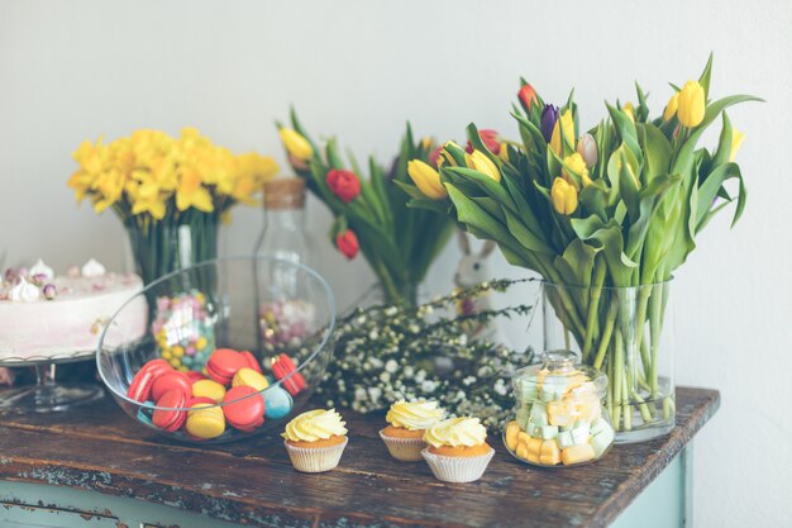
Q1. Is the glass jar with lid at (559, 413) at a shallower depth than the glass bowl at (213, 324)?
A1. Yes

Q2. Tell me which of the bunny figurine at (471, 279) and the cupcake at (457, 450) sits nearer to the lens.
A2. The cupcake

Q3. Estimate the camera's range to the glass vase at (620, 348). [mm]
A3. 1497 millimeters

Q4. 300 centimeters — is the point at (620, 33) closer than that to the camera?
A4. Yes

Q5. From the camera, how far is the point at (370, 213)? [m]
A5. 1.800 meters

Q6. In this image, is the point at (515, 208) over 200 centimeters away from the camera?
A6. No

